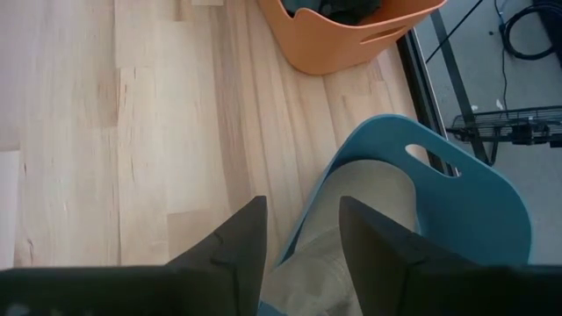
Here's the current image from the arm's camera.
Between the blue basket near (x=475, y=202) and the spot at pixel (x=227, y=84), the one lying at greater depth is the spot at pixel (x=227, y=84).
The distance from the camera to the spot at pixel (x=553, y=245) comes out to 1.37 metres.
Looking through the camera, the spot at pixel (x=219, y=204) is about 0.32 metres away.
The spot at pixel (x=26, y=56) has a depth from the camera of 0.32 metres.
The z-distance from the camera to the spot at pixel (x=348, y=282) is 0.22 metres.
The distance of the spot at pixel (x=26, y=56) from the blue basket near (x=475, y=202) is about 0.51 metres.
